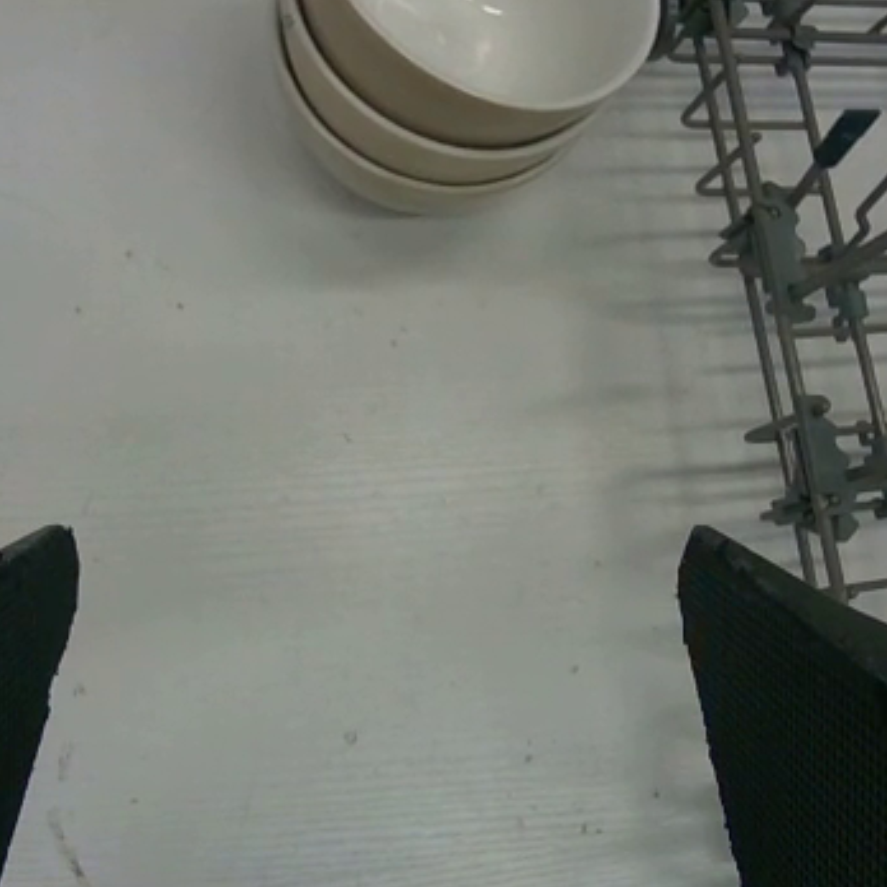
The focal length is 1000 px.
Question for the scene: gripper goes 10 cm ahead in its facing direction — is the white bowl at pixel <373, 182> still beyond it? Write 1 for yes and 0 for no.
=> 1
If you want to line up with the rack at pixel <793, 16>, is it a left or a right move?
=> Right
